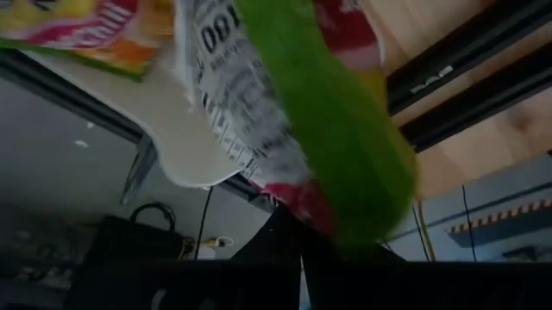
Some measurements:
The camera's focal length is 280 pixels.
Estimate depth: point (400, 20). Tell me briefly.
The camera sees point (400, 20) at a depth of 18.2 cm.
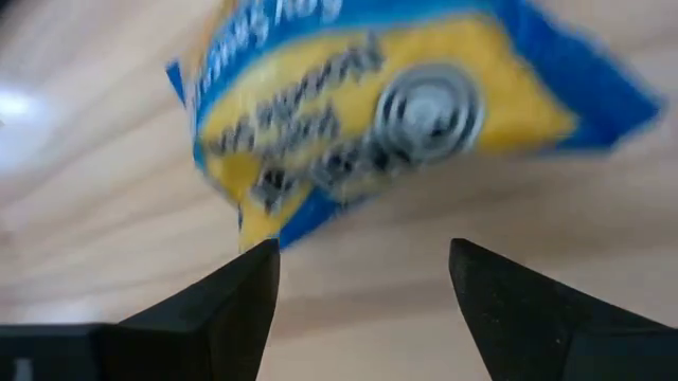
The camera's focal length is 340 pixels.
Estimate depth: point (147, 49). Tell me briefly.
The camera sees point (147, 49) at a depth of 20.1 cm.
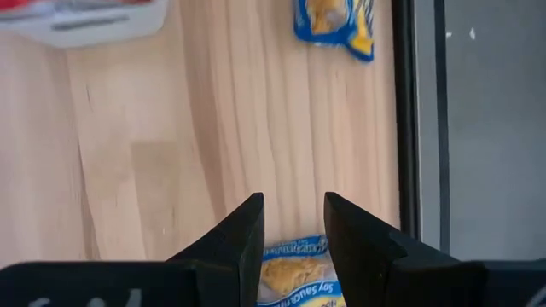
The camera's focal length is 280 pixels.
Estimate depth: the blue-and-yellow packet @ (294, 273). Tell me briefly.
The camera sees the blue-and-yellow packet @ (294, 273) at a depth of 30.4 cm.
